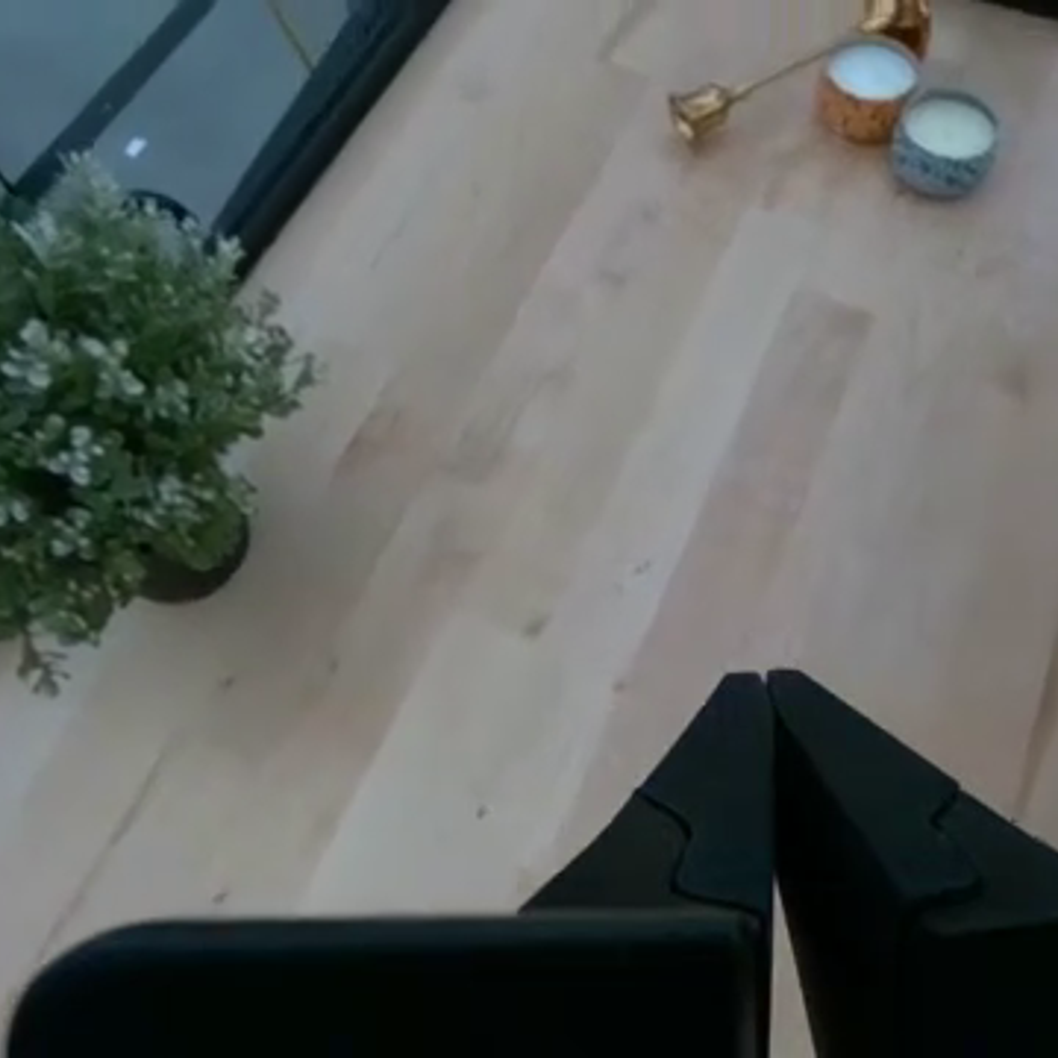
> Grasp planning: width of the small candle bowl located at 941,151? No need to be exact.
Edge to edge, the small candle bowl located at 941,151 spans 59 mm.
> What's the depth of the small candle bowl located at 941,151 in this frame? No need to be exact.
The small candle bowl located at 941,151 sits 557 mm from the camera.
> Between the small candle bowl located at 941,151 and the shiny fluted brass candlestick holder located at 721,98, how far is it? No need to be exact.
From the shiny fluted brass candlestick holder located at 721,98 to the small candle bowl located at 941,151 it is 138 mm.
